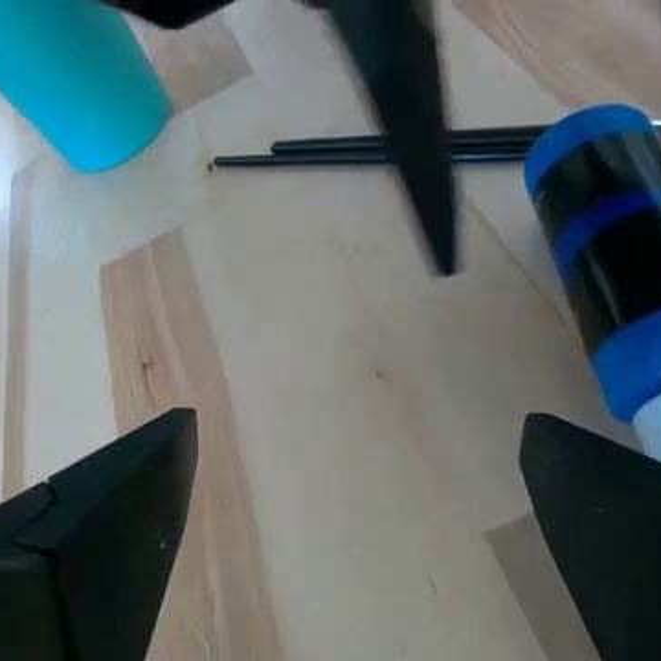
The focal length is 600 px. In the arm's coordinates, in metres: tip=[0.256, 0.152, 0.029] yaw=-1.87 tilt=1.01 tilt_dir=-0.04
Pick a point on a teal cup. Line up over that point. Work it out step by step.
Teal cup: pixel (54, 48)
Spot straight below the gripper: (418, 508)
Error right in the image ≈ -0.111 m
Error up in the image ≈ 0.173 m
Image right, in the arm's axes = (cos(yaw), sin(yaw)) = (cos(-1.87), sin(-1.87)) = (-0.295, -0.956)
Image up, in the arm's axes = (-sin(yaw), cos(yaw)) = (0.956, -0.295)
Move = error right × image right + error up × image up = -0.111 × (-0.295, -0.956) + 0.173 × (0.956, -0.295) = (0.198, 0.055) m
Target = tip + move = (0.256, 0.152) + (0.198, 0.055) = (0.454, 0.207) m
Distance to move = √(0.198² + 0.055²) = 0.205 m
Lined up already (within 0.02 m)? 0.205 ≥ 0.02, so no
